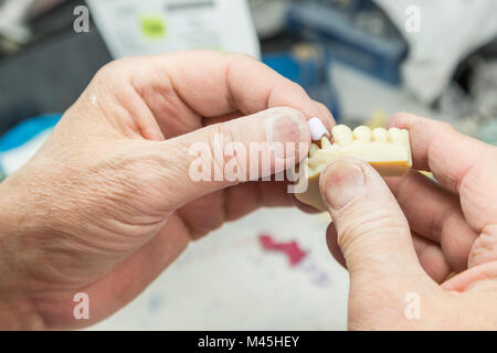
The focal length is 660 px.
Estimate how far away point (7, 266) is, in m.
0.304
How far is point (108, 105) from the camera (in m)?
0.307
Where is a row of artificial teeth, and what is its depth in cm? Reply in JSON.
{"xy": [362, 137], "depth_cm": 27.8}
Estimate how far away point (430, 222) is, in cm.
30.7
